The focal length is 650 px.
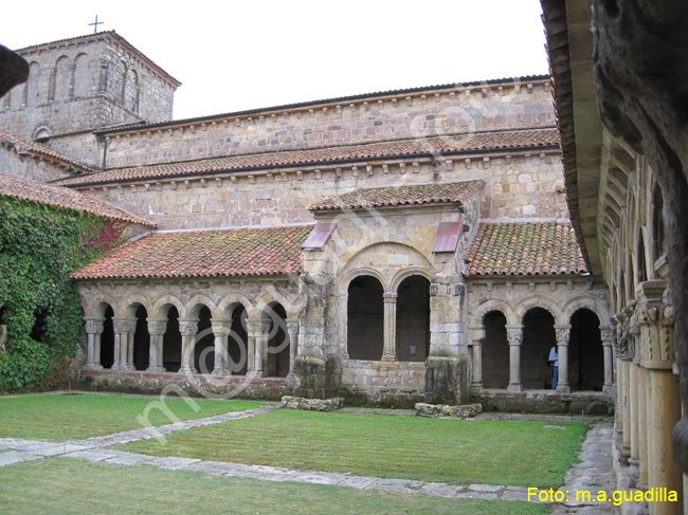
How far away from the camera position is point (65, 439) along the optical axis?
373 inches

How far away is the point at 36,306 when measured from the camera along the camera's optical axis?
1748 cm

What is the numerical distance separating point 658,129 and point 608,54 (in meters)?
0.29

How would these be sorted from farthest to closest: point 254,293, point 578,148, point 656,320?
1. point 254,293
2. point 578,148
3. point 656,320

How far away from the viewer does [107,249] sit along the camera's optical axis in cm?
2017

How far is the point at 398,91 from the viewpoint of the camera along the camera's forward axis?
69.4 feet

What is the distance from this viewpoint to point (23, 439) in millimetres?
10102

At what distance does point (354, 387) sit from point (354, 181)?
636 cm

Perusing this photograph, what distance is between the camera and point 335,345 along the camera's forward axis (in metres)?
15.5

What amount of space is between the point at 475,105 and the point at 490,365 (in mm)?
8078

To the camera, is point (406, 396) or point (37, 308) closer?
point (406, 396)

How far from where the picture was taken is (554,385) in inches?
649

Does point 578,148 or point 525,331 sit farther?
point 525,331

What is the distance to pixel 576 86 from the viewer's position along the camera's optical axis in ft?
15.1

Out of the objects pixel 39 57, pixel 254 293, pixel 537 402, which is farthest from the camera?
pixel 39 57

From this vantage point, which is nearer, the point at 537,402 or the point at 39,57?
the point at 537,402

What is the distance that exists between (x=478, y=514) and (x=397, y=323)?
531 inches

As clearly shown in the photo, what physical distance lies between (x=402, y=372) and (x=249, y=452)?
6.26 meters

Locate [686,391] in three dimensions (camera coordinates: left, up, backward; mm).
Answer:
(-977, -384, -1860)

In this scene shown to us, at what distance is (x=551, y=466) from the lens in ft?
27.5

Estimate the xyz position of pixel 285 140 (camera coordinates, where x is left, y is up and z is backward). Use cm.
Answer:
(206, 413, -2289)

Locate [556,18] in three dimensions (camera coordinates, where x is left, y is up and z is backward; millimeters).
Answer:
(-1210, 1363, -3715)

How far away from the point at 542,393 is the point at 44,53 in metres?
26.1
